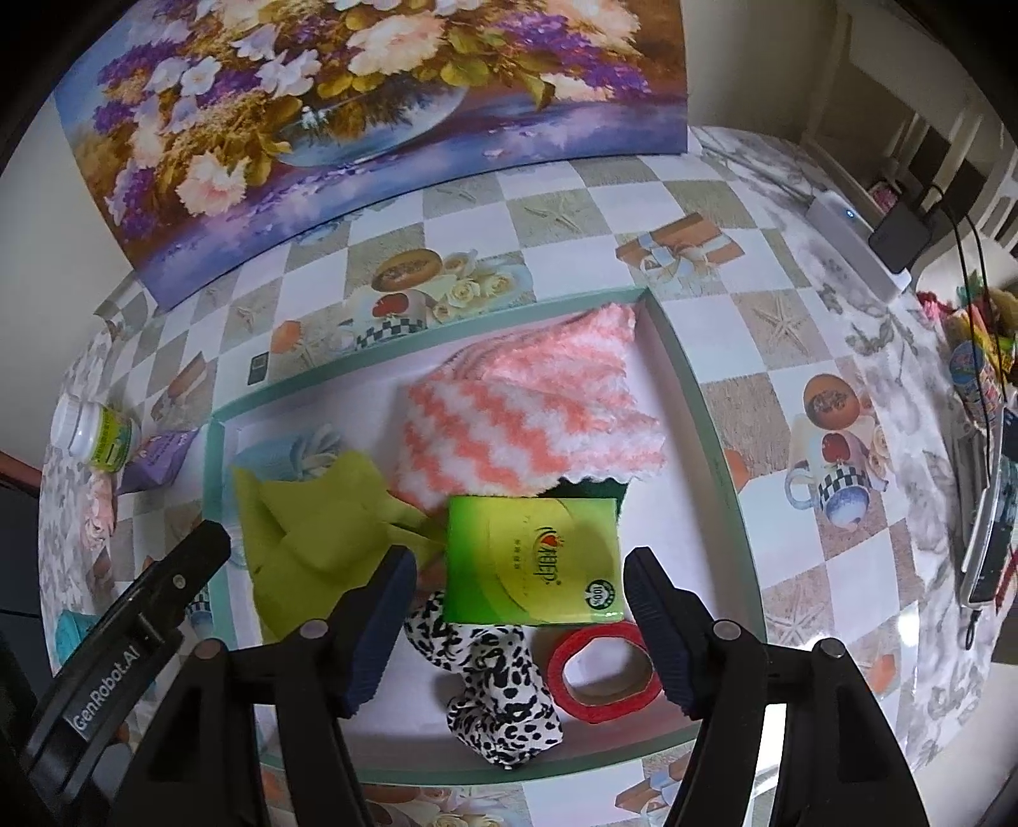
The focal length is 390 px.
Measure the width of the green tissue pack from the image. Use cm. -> ~6.2 centimeters.
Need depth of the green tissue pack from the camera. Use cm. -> ~13.1 centimeters.
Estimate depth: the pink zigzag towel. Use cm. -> ~13.4 centimeters.
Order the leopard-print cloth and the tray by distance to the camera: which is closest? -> The leopard-print cloth.
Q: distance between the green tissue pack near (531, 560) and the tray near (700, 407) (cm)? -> ~11.3 centimeters.
